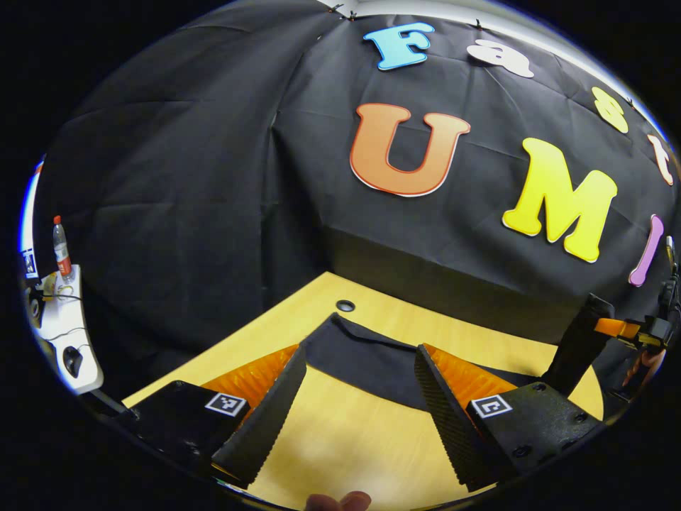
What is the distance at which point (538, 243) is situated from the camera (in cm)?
40.4

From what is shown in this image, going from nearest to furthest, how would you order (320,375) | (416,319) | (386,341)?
1. (320,375)
2. (386,341)
3. (416,319)

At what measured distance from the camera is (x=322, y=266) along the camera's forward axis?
2.532ft

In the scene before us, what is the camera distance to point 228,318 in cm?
75.5

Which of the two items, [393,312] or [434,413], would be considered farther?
[393,312]

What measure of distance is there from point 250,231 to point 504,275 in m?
0.78

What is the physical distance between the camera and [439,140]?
47.8 centimetres

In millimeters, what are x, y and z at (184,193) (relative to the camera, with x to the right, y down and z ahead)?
(-457, -202, 523)

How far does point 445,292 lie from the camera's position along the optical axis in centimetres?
56.6

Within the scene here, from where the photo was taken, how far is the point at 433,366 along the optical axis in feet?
0.34

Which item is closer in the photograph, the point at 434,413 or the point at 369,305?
the point at 434,413

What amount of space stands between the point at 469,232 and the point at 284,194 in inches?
22.35

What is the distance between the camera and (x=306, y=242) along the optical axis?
2.440 ft

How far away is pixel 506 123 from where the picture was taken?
372 mm

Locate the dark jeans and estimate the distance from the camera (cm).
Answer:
[369,358], 42.3 cm

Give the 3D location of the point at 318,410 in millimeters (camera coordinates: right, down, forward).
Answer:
(-47, 297, 301)

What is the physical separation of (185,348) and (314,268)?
0.63m

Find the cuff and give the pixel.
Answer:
(333,330)

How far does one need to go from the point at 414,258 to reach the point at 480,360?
0.35 m
